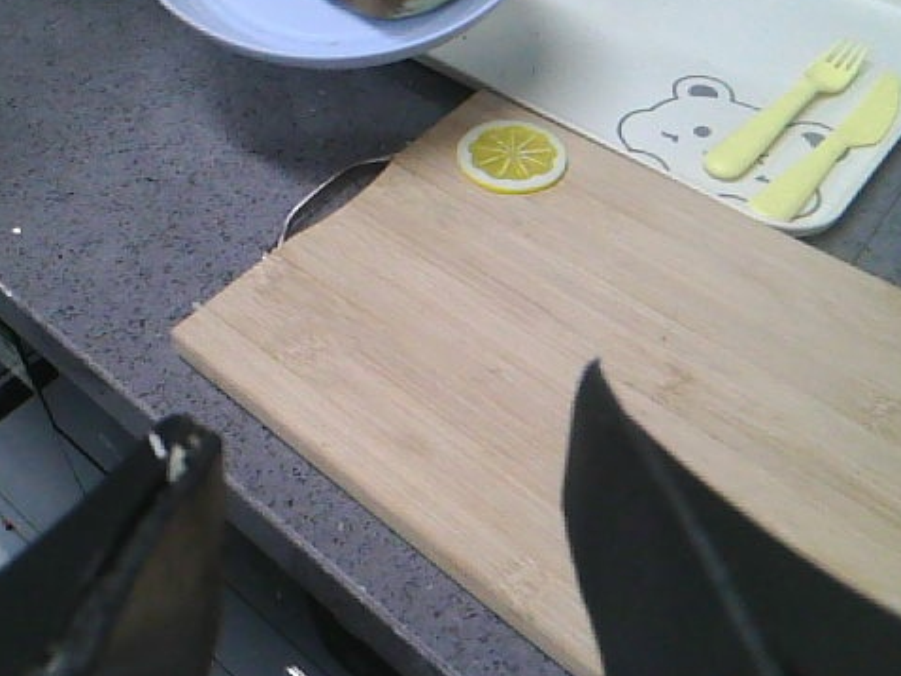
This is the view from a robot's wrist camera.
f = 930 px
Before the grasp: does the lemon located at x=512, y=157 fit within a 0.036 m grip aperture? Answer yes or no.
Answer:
no
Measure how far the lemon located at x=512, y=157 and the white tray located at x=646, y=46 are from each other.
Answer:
around 0.163 m
